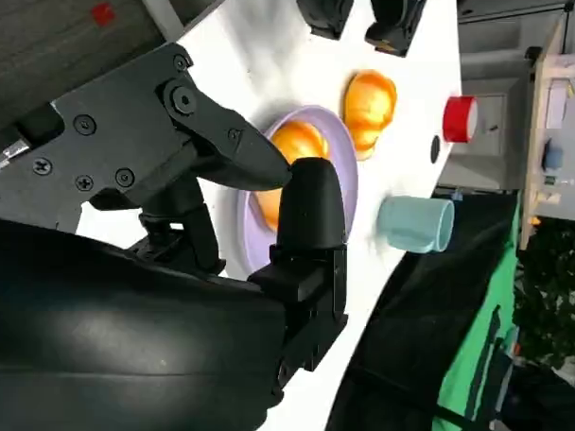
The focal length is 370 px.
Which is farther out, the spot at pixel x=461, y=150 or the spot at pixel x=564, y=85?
spot at pixel x=461, y=150

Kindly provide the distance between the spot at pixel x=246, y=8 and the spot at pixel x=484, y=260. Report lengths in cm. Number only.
94.5

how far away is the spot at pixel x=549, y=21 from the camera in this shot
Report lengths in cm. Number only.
180.8

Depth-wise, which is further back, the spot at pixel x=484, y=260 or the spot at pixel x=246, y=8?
spot at pixel x=484, y=260

